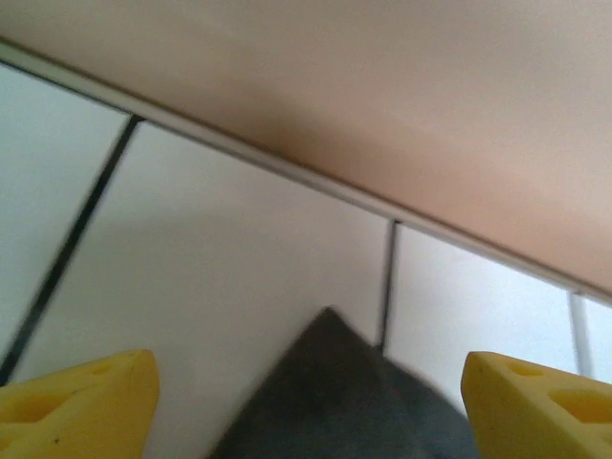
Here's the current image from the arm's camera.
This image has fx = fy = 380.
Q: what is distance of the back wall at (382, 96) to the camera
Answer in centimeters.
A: 11.4 centimeters, roughly.
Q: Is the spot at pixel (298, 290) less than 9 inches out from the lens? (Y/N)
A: Y.
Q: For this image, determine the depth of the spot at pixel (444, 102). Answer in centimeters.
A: Close to 11.3 centimeters.
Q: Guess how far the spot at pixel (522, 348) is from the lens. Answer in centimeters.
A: 15.0 centimeters.
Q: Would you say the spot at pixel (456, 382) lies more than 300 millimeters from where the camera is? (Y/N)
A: N.
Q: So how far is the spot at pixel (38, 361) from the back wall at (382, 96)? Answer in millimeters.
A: Approximately 116 millimeters.
